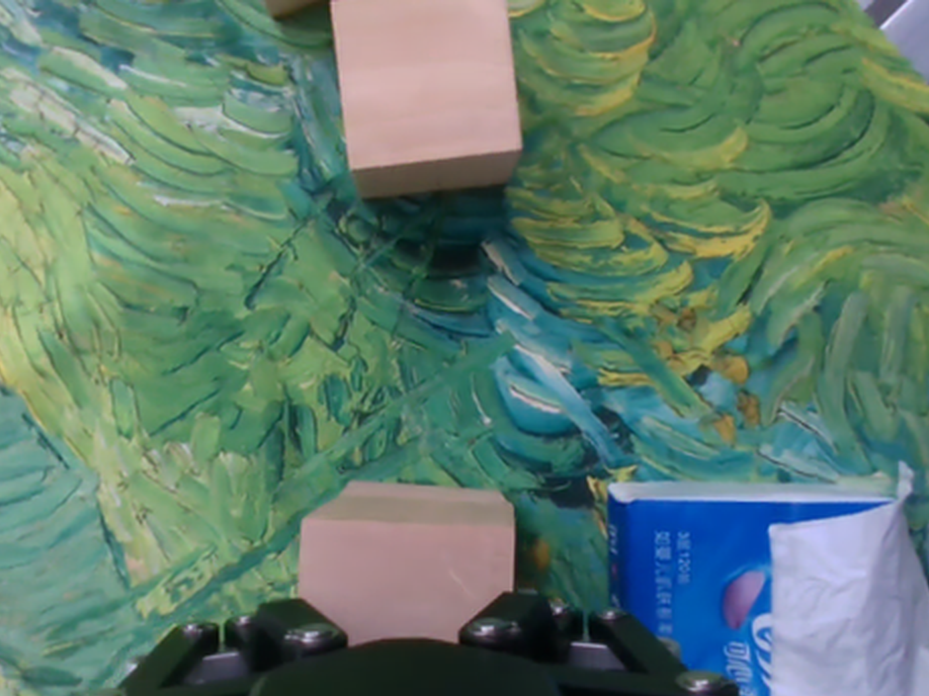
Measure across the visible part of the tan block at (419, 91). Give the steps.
True span ≈ 5.9 cm
Edge pixels: (343, 100), (514, 81)
Apparent span = √((514 - 343)² + (100 - 81)²) = 172 px
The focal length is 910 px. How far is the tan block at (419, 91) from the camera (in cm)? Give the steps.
Distance from the camera = focal length · true span / apparent span = 910 · 5.9 / 172 = 31.2 cm
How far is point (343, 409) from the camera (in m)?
0.366
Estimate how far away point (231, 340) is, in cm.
36.6
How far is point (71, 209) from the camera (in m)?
0.368
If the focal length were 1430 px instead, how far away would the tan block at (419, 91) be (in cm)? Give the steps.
Distance from the camera = focal length · true span / apparent span = 1430 · 5.9 / 172 = 49.1 cm
